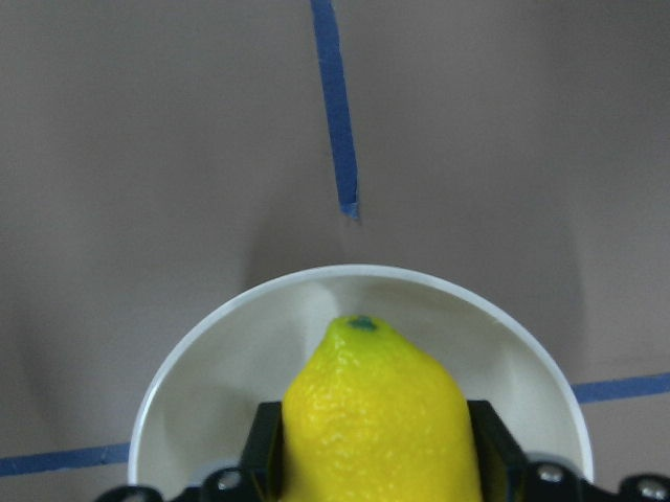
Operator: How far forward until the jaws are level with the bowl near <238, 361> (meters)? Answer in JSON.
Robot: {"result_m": 0.034}
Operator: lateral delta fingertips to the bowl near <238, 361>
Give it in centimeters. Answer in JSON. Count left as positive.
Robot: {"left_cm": 5.2}
